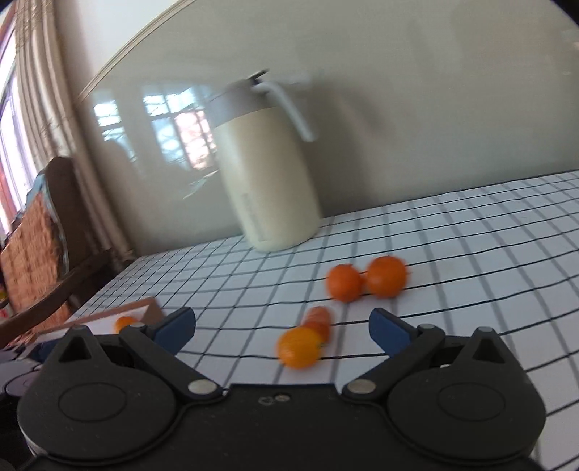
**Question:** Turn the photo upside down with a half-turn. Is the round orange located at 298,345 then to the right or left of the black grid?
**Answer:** right

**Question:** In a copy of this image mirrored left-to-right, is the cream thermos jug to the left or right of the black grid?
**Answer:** right

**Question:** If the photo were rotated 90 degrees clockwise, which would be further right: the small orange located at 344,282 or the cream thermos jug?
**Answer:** the cream thermos jug

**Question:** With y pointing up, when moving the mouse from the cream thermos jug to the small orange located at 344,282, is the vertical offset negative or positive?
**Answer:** negative

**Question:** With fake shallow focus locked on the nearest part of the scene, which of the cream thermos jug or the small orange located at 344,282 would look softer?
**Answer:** the cream thermos jug

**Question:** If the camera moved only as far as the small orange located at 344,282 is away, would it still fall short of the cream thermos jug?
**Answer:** yes

